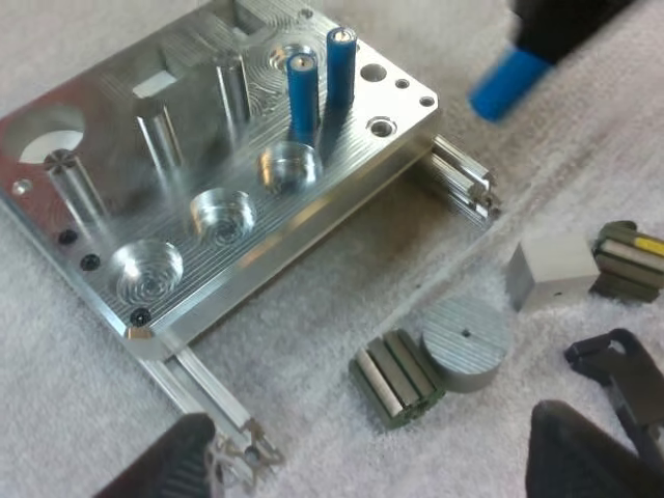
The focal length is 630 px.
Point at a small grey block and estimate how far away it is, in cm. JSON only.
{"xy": [552, 270], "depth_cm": 35.8}
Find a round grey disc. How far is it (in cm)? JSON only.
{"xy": [467, 334], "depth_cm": 34.8}
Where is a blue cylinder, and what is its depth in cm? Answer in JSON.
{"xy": [342, 38], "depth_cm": 35.8}
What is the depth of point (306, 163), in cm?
37.0
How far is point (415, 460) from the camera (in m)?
0.34
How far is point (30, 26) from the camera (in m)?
0.51
